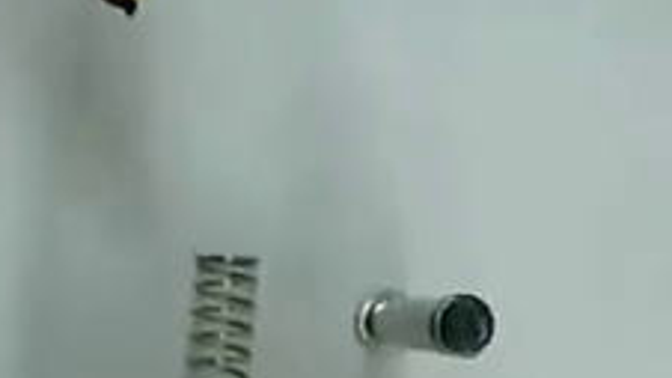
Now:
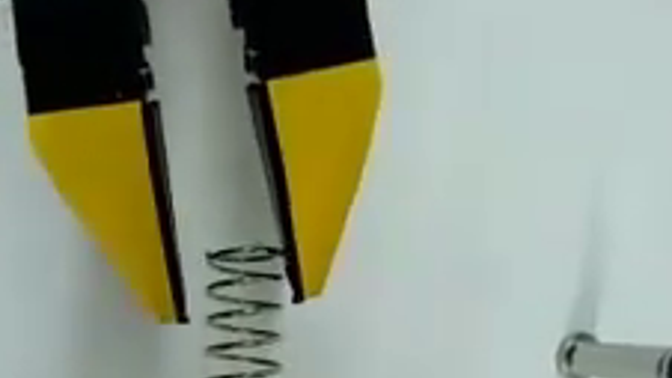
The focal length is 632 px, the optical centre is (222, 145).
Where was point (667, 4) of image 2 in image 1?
out of view
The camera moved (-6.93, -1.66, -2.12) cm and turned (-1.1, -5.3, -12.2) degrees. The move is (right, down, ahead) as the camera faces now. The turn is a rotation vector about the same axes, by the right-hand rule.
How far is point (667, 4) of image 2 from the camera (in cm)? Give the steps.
Match in image 1: out of view, so can't triangulate
Depth by eye: about 20.4 cm
